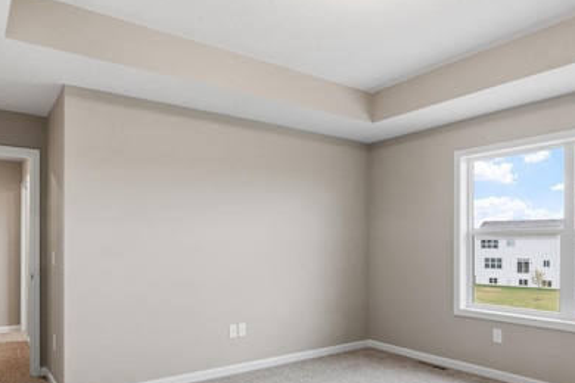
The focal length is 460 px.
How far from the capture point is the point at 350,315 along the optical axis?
5.12 m

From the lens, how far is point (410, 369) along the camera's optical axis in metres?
4.30

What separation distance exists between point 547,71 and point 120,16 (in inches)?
114

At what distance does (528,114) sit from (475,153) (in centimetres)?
56

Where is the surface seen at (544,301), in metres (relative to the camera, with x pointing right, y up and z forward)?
(2.19, -0.95, 3.90)

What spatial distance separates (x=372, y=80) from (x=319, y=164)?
43.4 inches

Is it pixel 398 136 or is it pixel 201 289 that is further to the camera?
pixel 398 136

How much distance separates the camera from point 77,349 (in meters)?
3.37

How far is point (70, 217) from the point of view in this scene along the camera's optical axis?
3444 millimetres

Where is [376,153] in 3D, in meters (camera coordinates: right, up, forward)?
(1.02, 0.41, 5.39)

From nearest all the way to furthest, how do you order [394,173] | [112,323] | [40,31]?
[40,31], [112,323], [394,173]

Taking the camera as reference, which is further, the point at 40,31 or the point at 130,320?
the point at 130,320

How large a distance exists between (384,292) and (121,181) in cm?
306

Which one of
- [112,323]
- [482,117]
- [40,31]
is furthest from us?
[482,117]

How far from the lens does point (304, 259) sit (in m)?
4.79

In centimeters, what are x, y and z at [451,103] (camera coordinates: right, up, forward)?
(137, 72, 398)

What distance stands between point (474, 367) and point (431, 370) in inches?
15.0

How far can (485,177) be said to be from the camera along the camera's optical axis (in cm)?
448

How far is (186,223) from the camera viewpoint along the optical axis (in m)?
4.02

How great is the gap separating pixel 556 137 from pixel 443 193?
3.62ft

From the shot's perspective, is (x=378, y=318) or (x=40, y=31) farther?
(x=378, y=318)

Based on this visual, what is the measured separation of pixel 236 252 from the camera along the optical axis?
14.1 ft

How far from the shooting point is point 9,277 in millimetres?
6072
